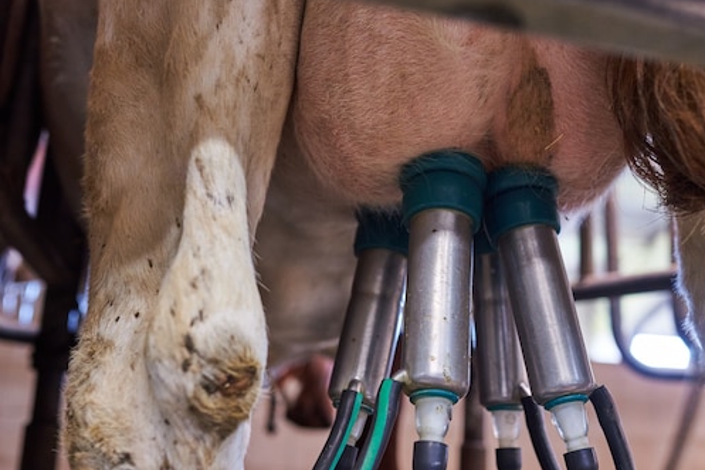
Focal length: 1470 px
I'd like the distance from the camera to the green rubber liner located at <444, 185>. Round it. Roughly 101cm.
